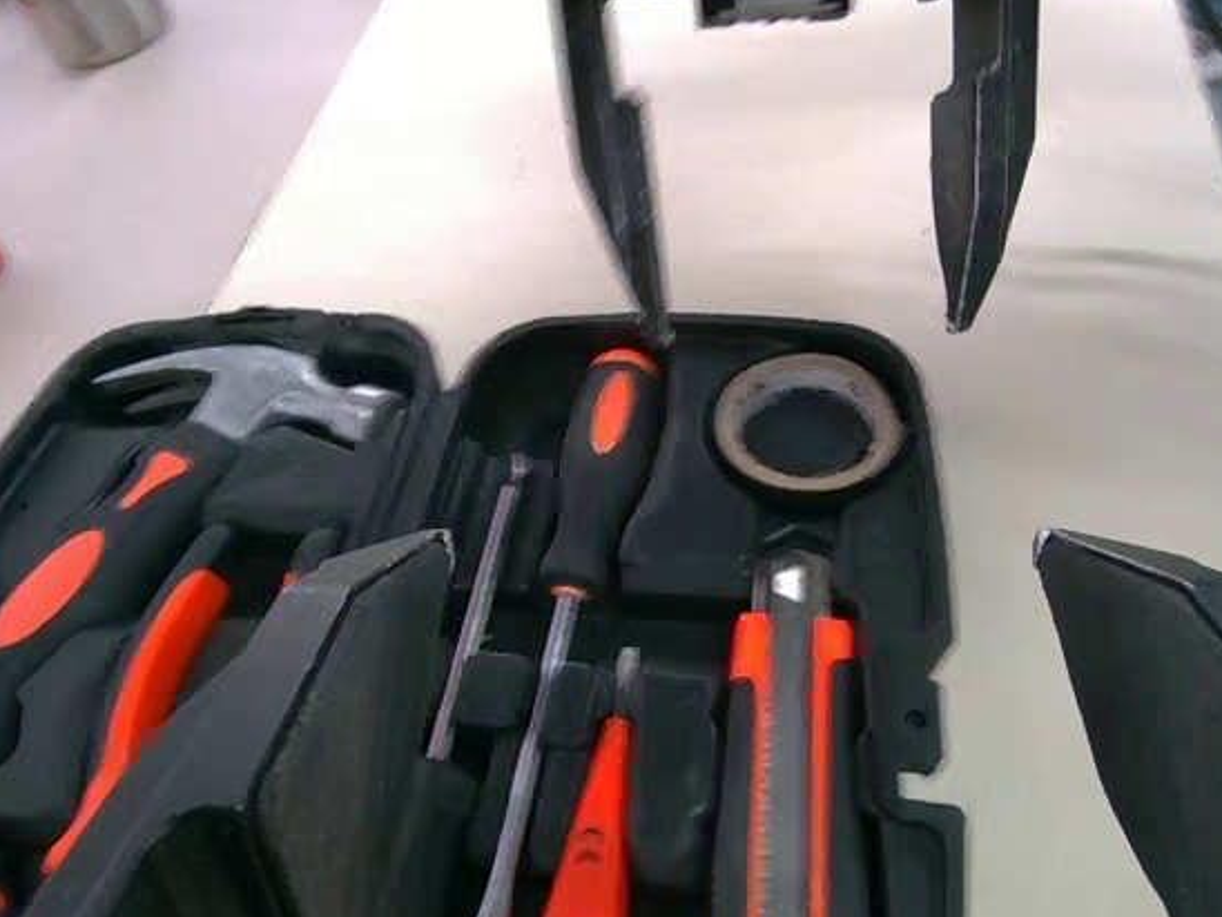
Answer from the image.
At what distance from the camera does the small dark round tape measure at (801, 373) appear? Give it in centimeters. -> 26.5 cm
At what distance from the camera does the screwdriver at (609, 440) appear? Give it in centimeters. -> 25.4 cm
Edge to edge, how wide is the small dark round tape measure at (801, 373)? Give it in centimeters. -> 5.3 cm
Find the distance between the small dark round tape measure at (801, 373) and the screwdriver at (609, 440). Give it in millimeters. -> 61 mm
